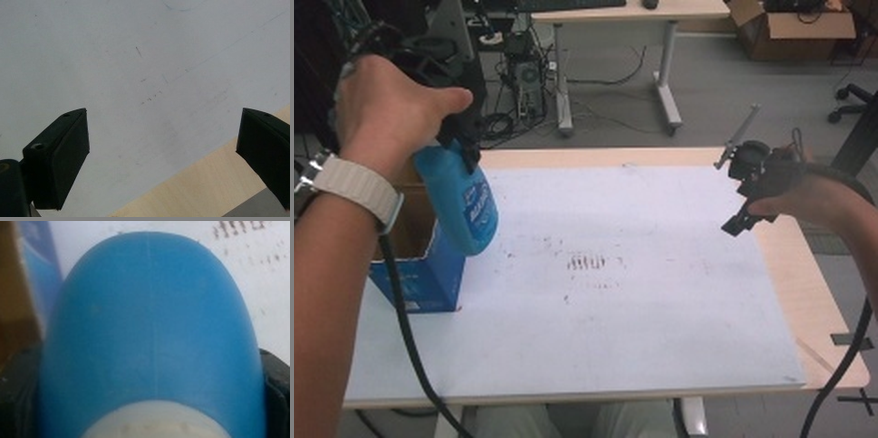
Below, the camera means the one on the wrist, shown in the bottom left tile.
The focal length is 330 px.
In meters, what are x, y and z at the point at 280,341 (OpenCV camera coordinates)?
(0.171, 0.016, 0.443)

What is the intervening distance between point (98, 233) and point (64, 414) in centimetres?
36.7

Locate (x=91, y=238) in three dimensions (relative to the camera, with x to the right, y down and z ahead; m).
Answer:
(-0.067, -0.114, 0.410)

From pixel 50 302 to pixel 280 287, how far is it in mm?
290

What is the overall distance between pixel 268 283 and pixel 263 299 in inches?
0.76

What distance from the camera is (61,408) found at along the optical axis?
0.074 m

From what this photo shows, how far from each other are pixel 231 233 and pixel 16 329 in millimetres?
295

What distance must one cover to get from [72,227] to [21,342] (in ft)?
0.522

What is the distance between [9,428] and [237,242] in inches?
15.94

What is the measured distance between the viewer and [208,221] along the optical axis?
0.420 metres

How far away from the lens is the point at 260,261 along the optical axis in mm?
430

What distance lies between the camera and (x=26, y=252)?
25.8 cm

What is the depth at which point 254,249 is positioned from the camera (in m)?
0.427

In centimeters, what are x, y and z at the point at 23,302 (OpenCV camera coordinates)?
(-15.5, -3.5, 40.5)

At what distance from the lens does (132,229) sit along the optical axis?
414 millimetres

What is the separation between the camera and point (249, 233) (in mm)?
425

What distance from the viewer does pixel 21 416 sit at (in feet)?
0.233

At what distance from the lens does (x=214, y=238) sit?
422 millimetres
